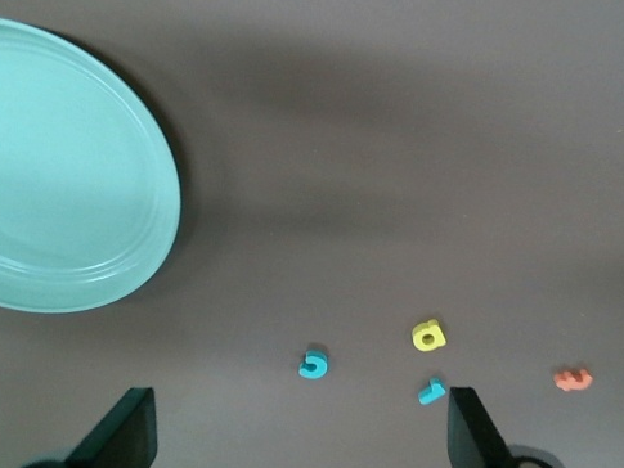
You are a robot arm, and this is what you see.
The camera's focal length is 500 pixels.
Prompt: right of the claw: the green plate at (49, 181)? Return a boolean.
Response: False

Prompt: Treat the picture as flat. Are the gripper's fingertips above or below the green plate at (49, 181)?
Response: The gripper's fingertips appear below the green plate at (49, 181) in the picture.

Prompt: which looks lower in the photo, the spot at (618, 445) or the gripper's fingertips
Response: The spot at (618, 445) is lower in the photo.

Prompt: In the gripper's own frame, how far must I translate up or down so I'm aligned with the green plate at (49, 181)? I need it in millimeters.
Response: Move 66 mm up.

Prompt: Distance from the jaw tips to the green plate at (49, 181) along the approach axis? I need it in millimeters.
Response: About 171 mm, forward only.

